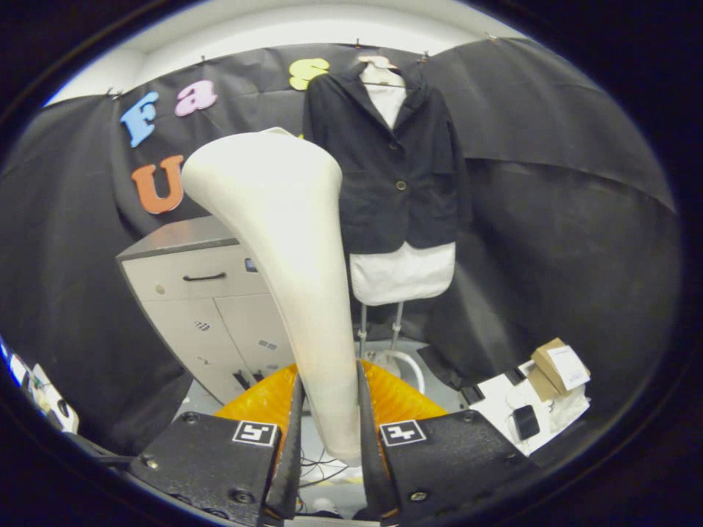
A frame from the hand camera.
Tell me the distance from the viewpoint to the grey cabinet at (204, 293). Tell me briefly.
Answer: In camera coordinates, the grey cabinet at (204, 293) has a depth of 35.0 centimeters.
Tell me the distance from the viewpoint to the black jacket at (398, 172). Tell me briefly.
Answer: In camera coordinates, the black jacket at (398, 172) has a depth of 41.4 centimeters.
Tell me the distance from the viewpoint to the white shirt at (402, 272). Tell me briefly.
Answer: In camera coordinates, the white shirt at (402, 272) has a depth of 50.4 centimeters.
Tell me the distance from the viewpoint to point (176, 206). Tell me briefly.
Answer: In camera coordinates, point (176, 206) has a depth of 73.0 centimeters.
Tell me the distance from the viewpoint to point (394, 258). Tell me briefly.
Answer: In camera coordinates, point (394, 258) has a depth of 48.7 centimeters.
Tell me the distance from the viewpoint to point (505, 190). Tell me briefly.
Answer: In camera coordinates, point (505, 190) has a depth of 56.9 centimeters.
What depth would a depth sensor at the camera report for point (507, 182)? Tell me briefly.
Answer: Relative to the camera, point (507, 182) sits at a depth of 54.9 centimeters.
